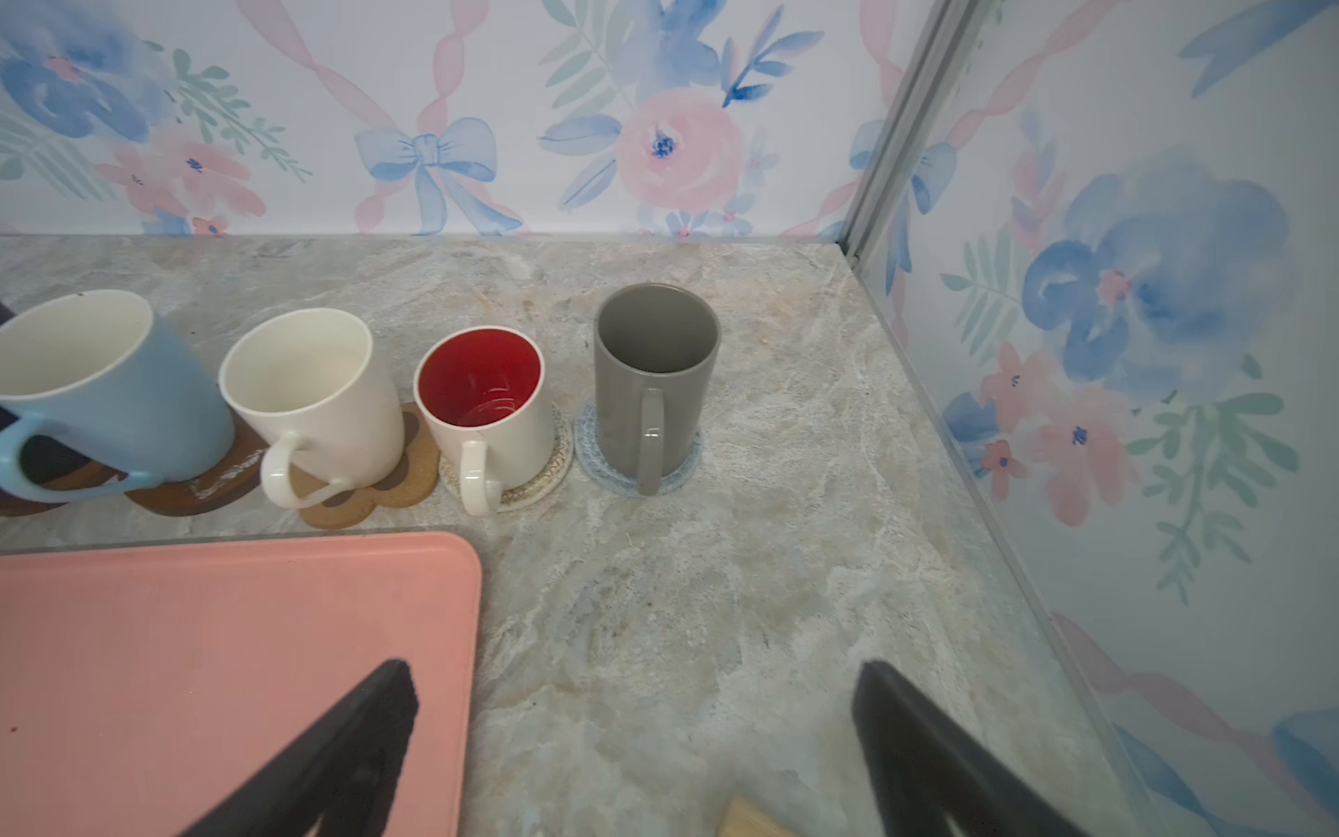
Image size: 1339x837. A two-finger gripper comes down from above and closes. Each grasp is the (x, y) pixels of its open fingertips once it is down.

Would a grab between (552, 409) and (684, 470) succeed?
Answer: No

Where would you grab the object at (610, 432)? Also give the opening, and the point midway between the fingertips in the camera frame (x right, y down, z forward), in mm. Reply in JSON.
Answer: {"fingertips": [[591, 345], [714, 389]], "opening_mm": 90, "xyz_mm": [8, -33, 321]}

